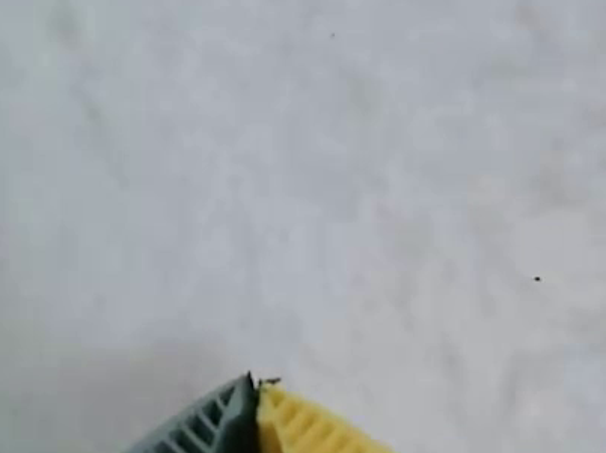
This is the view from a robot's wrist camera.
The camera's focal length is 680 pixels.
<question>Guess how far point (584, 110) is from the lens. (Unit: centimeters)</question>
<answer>It's about 15.6cm away.</answer>
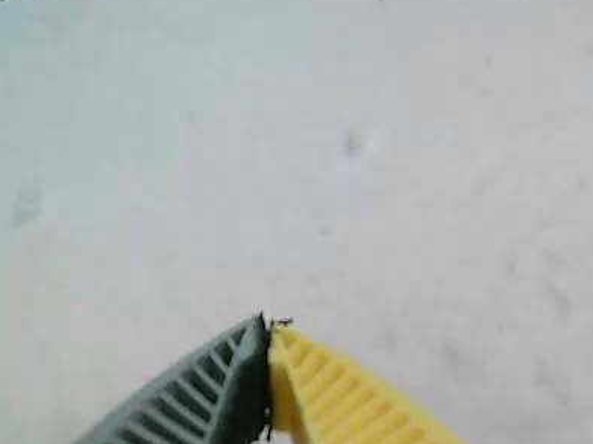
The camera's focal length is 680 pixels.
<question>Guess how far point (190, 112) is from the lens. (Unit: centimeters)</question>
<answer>It's about 32.5cm away.</answer>
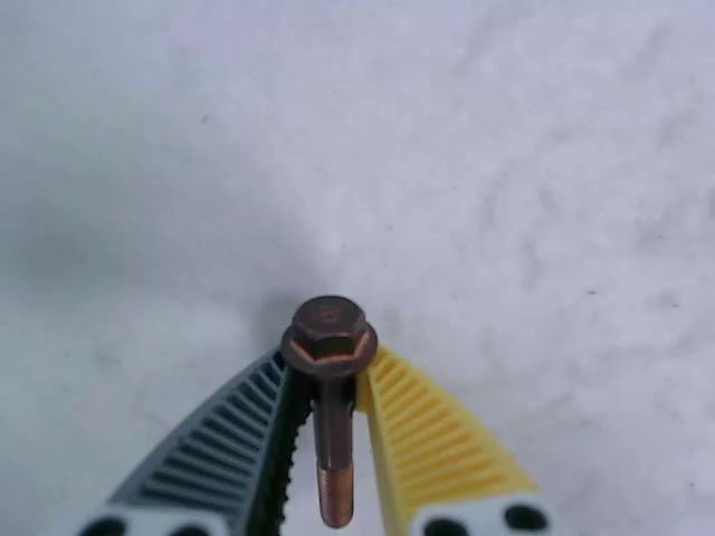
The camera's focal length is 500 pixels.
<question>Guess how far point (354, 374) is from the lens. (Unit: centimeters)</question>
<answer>It's about 11.3cm away.</answer>
